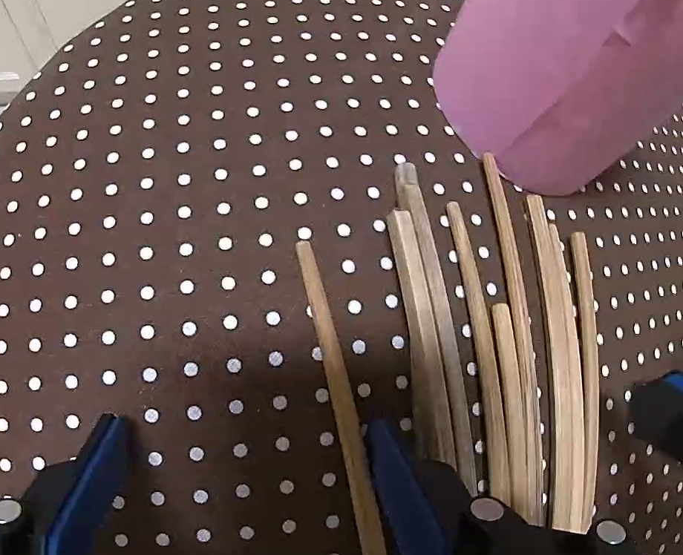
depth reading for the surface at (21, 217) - 0.115 metres.
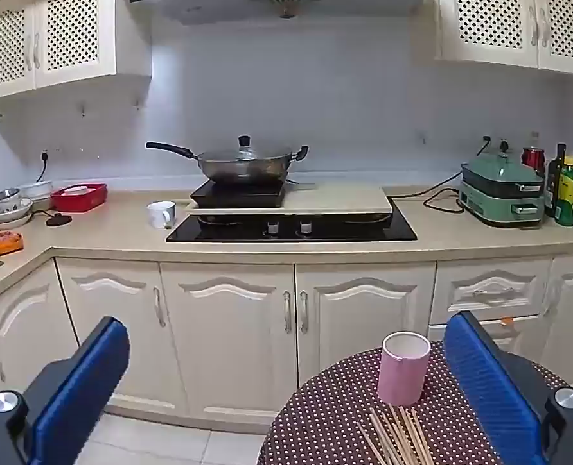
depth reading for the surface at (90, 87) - 1.518 metres.
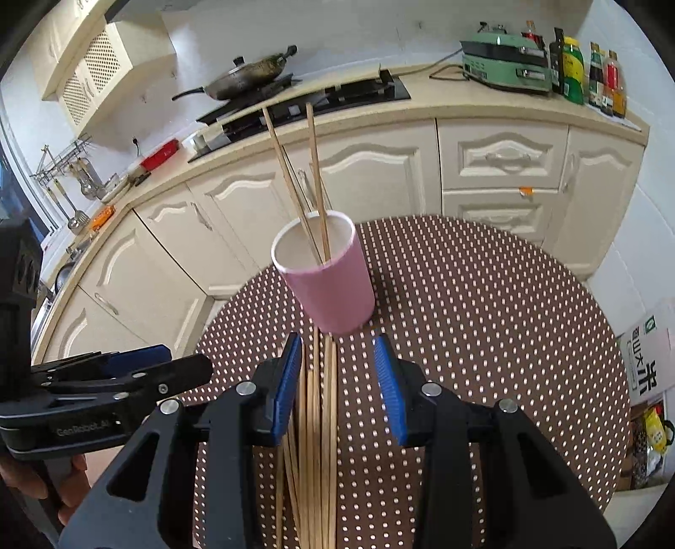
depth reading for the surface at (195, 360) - 0.125 metres.
